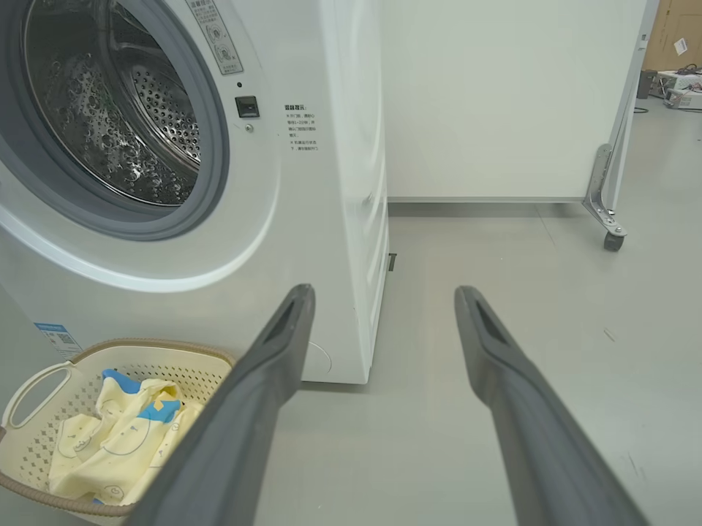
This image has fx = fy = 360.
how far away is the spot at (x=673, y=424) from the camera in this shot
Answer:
19.8in.
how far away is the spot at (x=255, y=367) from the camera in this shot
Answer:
2.9in.
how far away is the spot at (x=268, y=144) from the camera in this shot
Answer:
15.1in.
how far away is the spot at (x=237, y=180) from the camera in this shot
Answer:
16.4in.
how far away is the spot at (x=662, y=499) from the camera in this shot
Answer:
16.7in.
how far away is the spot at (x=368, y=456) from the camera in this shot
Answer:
20.3in.
